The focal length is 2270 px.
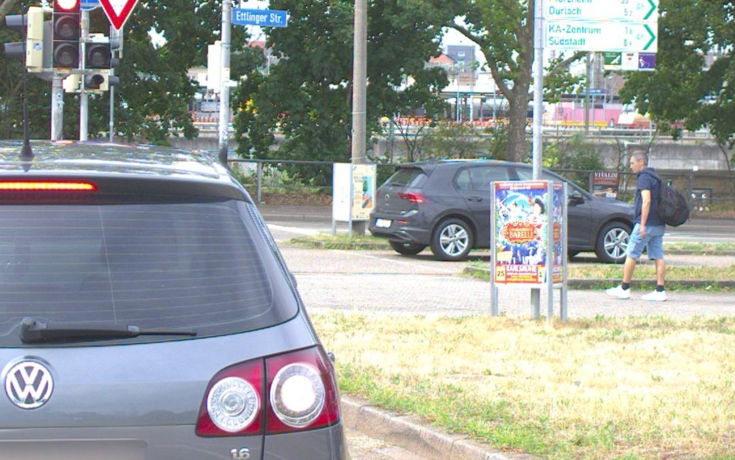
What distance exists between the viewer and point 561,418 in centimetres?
1186

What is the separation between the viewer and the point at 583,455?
1046cm

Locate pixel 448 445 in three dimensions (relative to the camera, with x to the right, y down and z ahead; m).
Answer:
(0.40, 1.05, 11.18)

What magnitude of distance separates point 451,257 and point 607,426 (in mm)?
21490

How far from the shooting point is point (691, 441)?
10898mm

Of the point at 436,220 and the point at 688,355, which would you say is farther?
the point at 436,220

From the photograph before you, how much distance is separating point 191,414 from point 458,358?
10093mm

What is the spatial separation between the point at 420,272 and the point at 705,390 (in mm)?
15955

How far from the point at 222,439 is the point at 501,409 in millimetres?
6950

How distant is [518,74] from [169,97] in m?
7.83

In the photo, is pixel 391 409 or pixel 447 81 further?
pixel 447 81

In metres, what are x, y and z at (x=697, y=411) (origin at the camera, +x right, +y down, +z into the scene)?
(1.77, 0.97, 12.24)

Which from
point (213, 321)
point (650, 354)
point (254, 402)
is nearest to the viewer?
point (254, 402)

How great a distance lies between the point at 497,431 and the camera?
11312 mm

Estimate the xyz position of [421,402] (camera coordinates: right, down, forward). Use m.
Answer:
(0.30, 0.94, 12.57)

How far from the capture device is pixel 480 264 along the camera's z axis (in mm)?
31923

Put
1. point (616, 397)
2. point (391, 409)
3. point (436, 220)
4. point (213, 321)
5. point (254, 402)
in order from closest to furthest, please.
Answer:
point (254, 402), point (213, 321), point (391, 409), point (616, 397), point (436, 220)

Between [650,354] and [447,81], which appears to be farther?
[447,81]

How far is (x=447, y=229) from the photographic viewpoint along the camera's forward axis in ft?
106

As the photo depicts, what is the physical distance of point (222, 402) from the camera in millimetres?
5391

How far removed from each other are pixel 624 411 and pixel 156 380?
23.2ft

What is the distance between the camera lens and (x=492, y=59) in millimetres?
50263

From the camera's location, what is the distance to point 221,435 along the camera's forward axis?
5431 mm
